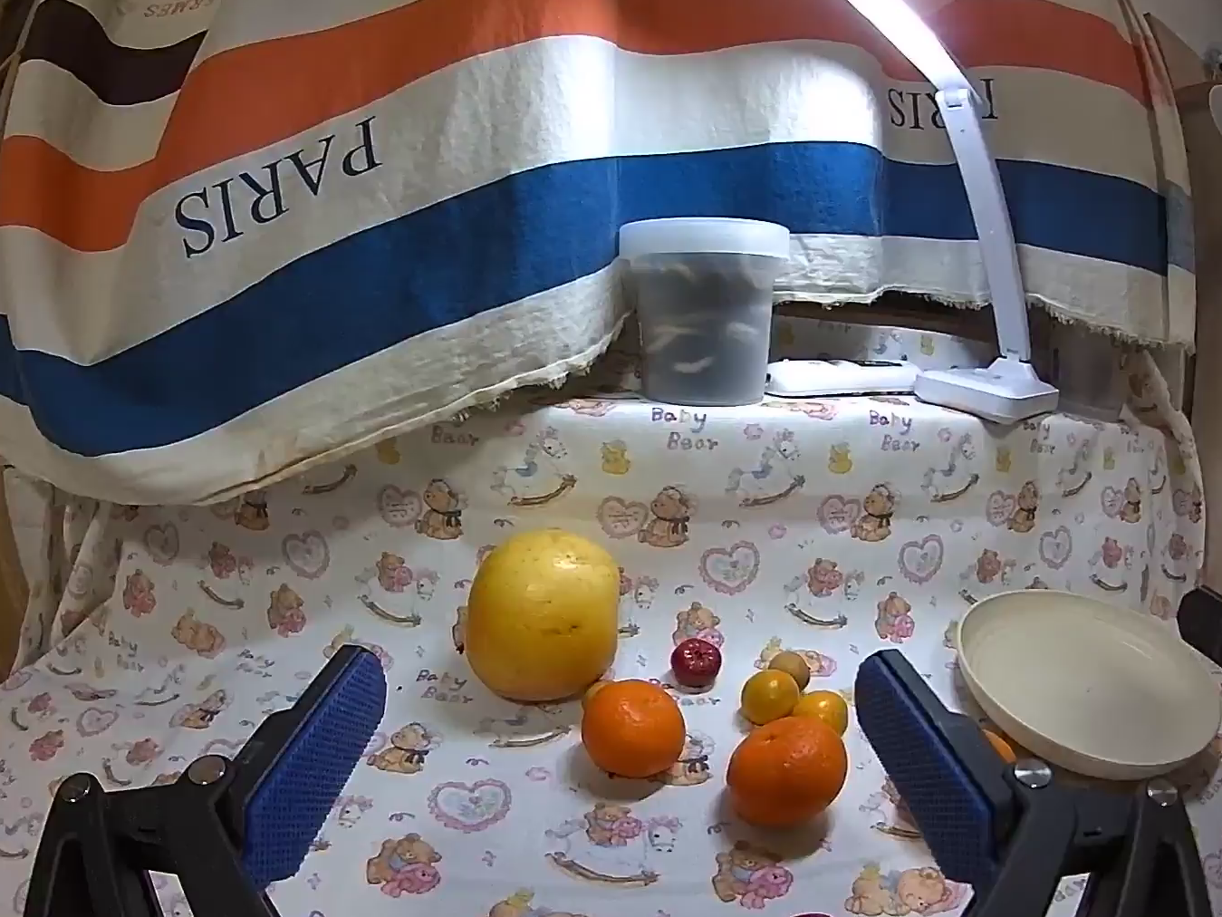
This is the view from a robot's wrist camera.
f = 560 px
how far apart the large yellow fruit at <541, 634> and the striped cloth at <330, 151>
I'd say 272mm.

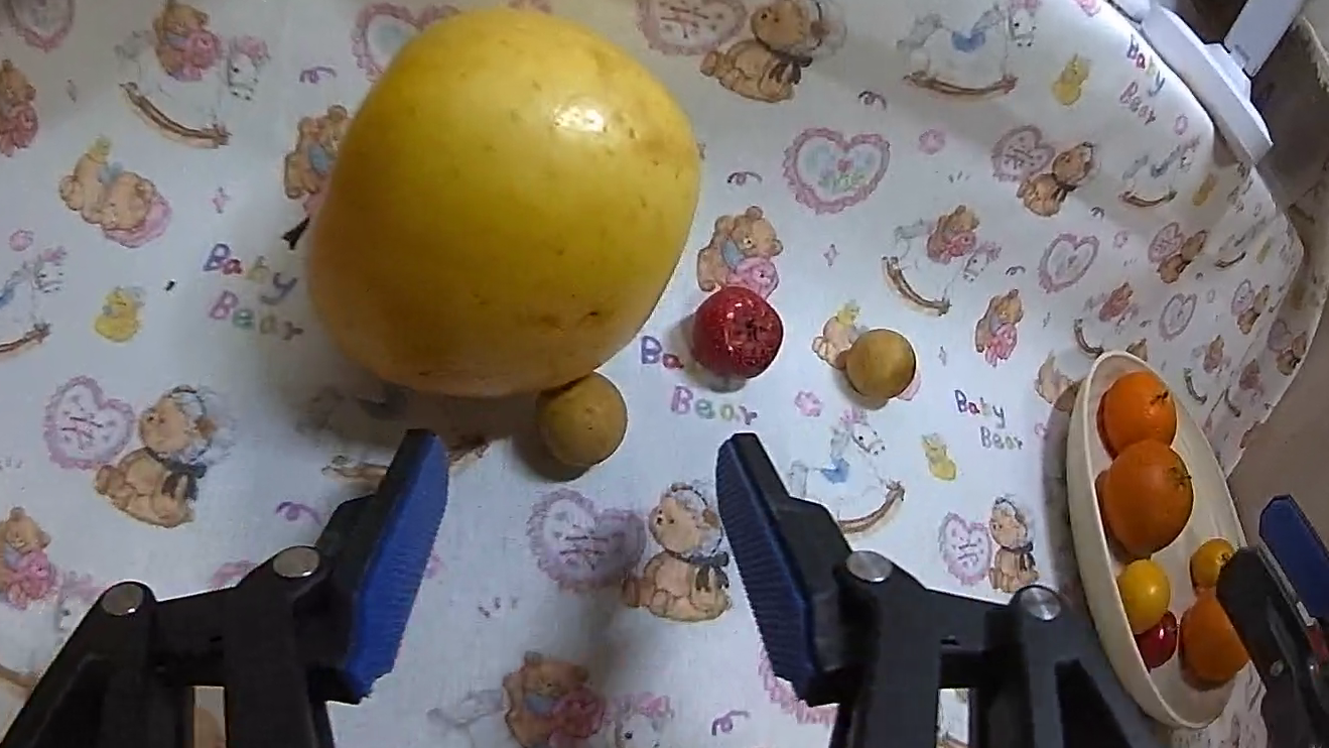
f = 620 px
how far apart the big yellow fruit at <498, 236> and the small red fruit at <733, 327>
I'd say 92mm.

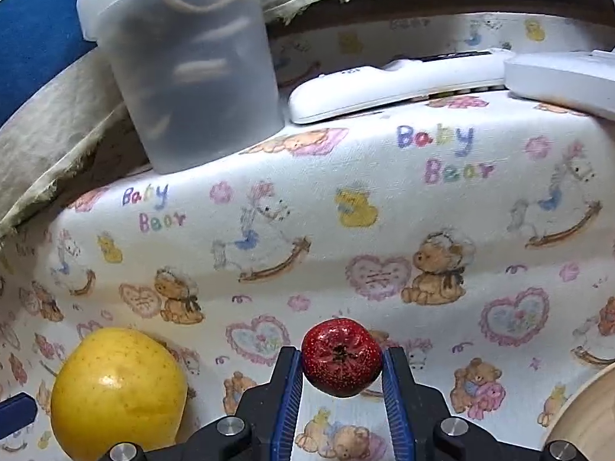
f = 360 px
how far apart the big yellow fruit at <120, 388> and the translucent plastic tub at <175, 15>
I'd say 171mm.

